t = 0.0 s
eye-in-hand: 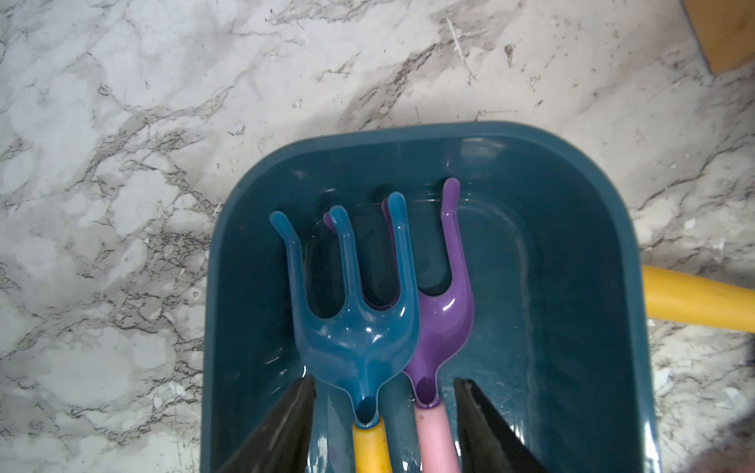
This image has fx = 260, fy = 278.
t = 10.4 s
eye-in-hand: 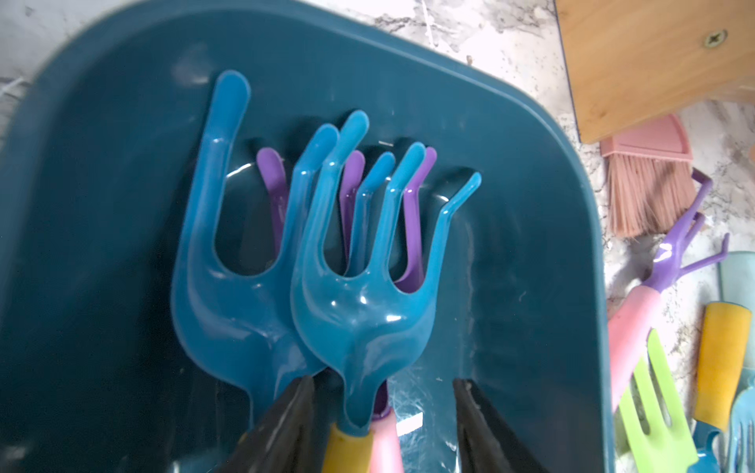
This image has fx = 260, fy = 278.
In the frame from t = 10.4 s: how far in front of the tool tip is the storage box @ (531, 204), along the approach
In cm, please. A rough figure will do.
Approx. 5 centimetres

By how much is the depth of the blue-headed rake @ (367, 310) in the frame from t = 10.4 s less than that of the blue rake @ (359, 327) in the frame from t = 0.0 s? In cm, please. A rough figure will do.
2 centimetres

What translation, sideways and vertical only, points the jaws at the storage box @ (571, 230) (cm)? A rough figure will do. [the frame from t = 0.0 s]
8 centimetres to the right, 4 centimetres up

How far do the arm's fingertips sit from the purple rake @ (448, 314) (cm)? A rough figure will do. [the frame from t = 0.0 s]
Approx. 6 centimetres

